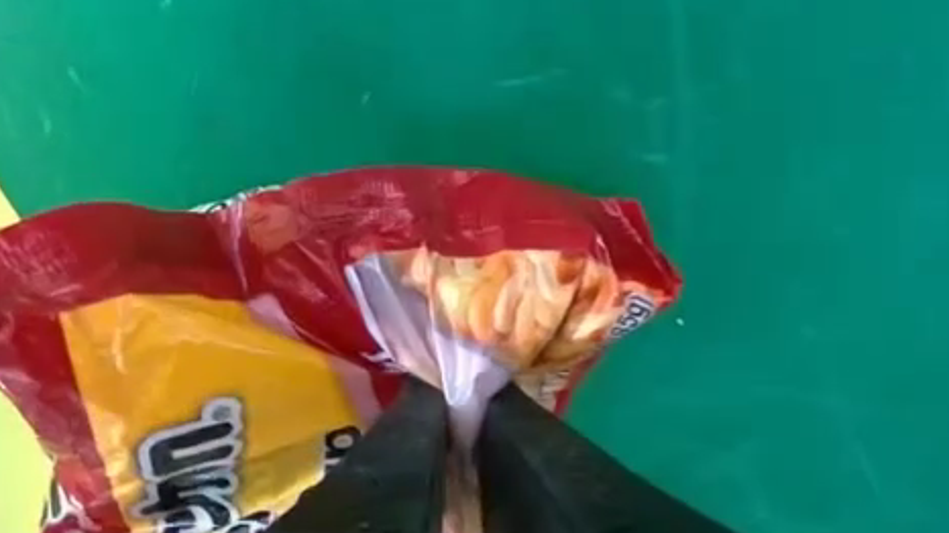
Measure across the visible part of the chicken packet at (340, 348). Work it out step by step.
Physical size ≈ 9.3 cm
Edges: (5, 391), (657, 309)
Apparent size = √((657 - 5)² + (391 - 309)²) = 657 px
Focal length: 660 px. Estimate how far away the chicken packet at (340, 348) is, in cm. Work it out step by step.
Depth = focal length × physical size / apparent size = 660 × 9.3 / 657 = 9.3 cm
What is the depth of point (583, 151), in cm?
10.7
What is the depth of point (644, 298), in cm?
9.7
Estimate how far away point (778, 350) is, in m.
0.120
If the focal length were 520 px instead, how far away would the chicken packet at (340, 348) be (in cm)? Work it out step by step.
Depth = focal length × physical size / apparent size = 520 × 9.3 / 657 = 7.4 cm
